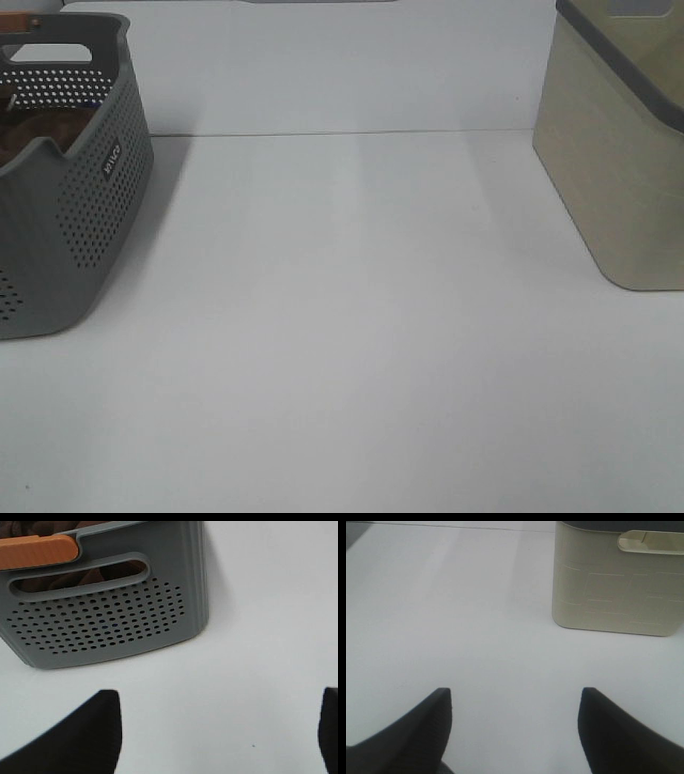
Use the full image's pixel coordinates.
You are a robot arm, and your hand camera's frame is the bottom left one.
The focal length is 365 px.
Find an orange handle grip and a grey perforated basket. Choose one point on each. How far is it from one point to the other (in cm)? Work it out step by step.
Orange handle grip: pixel (29, 551), depth ~ 28.4 cm
Grey perforated basket: pixel (111, 616), depth ~ 37.8 cm
Difference in the image plane ~ 6.0 cm
Depth difference = 37.8 - 28.4 = 9.4 cm
Distance = sqrt(difference in the image plane**2 + depth difference**2) = sqrt(6.0**2 + 9.4**2) = 11.2 cm
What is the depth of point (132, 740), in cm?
37.9
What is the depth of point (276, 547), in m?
0.574
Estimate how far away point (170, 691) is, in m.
0.414
